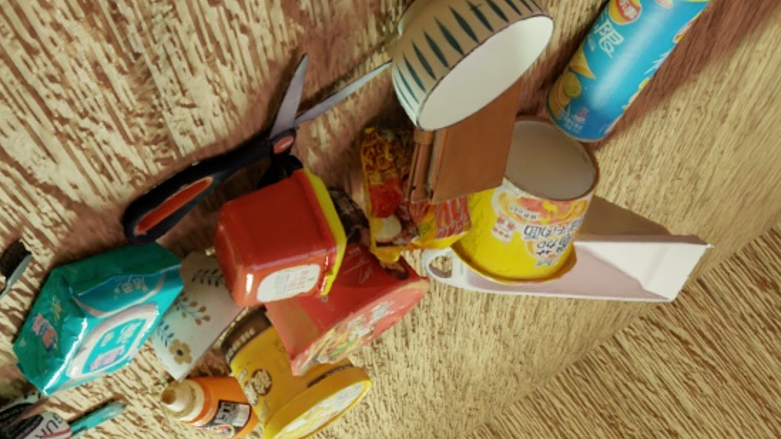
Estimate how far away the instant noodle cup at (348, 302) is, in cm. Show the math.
Edges: (291, 373), (412, 270)
Real size ≈ 13.4 cm
Size in pixels = √((412 − 291)² + (373 − 270)²) = 159 px
Focal length ≈ 1310 px
Depth = focal length × real size ÷ size in pixels = 1310 × 13.4 ÷ 159 = 110.4 cm
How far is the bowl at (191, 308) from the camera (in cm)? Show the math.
Edges: (222, 274), (155, 353)
Real size ≈ 8.1 cm
Size in pixels = √((222 − 155)² + (353 − 274)²) = 104 px
Depth = focal length × real size ÷ size in pixels = 1310 × 8.1 ÷ 104 = 102.0 cm
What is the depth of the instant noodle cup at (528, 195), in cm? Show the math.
Edges: (553, 123), (501, 279)
Real size ≈ 15.5 cm
Size in pixels = √((553 − 501)² + (279 − 123)²) = 164 px
Depth = focal length × real size ÷ size in pixels = 1310 × 15.5 ÷ 164 = 123.8 cm
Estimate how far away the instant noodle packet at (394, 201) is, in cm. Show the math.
Edges: (389, 128), (390, 264)
Real size ≈ 11.1 cm
Size in pixels = √((390 − 389)² + (264 − 128)²) = 136 px
Depth = focal length × real size ÷ size in pixels = 1310 × 11.1 ÷ 136 = 106.9 cm
